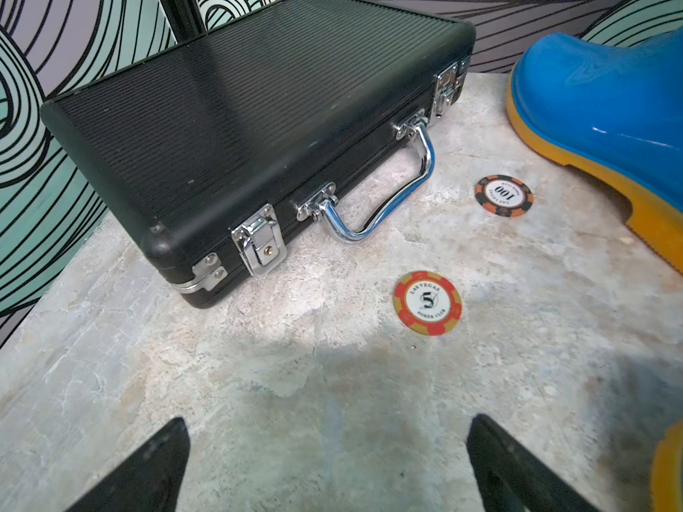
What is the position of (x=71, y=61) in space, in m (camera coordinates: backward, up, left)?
(-0.244, 0.160, 0.237)

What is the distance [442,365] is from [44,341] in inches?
9.78

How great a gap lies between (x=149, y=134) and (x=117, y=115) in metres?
0.04

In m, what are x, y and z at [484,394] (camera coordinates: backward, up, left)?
(-0.152, -0.067, -0.074)

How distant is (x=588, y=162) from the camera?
0.719 feet

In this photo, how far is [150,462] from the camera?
0.233ft

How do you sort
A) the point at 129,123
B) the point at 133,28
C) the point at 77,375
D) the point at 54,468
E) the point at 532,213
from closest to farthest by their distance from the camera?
1. the point at 54,468
2. the point at 77,375
3. the point at 129,123
4. the point at 532,213
5. the point at 133,28

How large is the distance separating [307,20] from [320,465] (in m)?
0.33

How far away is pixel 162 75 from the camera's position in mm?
227

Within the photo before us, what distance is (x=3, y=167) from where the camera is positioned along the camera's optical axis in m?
0.21

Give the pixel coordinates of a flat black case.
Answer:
(234, 111)

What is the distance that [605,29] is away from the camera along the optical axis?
0.32 meters

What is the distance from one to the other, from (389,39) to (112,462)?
32.1 cm

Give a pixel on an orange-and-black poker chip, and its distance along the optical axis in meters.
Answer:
(503, 196), 0.229 meters

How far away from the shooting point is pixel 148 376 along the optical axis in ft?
0.53

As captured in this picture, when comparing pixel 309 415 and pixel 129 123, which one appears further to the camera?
pixel 129 123

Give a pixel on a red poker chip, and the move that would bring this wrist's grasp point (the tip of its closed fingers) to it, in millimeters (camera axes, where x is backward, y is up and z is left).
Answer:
(427, 302), offset (-87, 25, -58)

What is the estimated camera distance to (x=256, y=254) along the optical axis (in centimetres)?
16.9

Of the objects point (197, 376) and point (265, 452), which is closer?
point (265, 452)

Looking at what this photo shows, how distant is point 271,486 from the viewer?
0.432 feet
